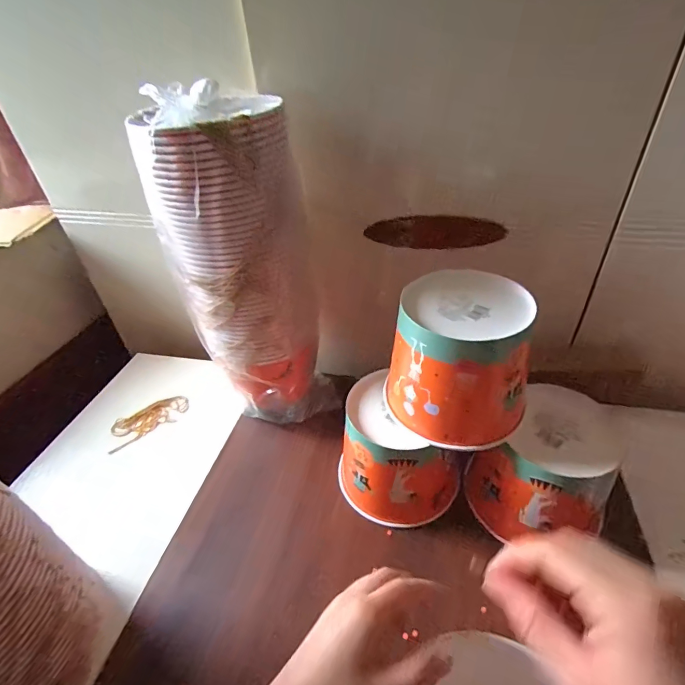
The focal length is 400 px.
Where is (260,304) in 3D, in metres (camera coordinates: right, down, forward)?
(-0.104, -0.047, 0.500)

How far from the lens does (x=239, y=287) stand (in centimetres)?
47.7

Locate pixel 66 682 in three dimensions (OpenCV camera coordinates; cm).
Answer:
(-27.4, 33.8, 39.3)

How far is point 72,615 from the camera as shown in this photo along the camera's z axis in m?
0.39

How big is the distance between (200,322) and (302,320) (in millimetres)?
144

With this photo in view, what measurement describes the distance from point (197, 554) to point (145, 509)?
0.23 meters

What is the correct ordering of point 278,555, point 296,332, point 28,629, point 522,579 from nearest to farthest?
1. point 522,579
2. point 28,629
3. point 278,555
4. point 296,332

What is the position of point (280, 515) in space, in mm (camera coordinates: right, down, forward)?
(-82, 226, 517)

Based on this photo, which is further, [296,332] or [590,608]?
[296,332]

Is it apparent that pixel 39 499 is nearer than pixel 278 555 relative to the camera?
No

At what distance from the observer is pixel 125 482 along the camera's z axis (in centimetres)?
63.7

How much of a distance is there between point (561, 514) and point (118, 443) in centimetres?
63.5

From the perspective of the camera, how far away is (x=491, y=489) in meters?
0.46

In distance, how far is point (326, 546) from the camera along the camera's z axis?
0.49m

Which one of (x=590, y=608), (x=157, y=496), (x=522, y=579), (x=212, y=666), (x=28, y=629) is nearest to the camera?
(x=590, y=608)

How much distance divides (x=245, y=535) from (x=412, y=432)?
25.3 cm

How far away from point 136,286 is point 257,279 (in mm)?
638

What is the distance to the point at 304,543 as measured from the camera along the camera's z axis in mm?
493

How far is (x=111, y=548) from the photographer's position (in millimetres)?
625

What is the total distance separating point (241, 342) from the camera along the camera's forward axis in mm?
530

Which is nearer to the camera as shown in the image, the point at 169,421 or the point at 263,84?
the point at 263,84

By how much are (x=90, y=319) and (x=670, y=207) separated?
130.1 cm

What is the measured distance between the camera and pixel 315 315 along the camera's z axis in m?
0.60
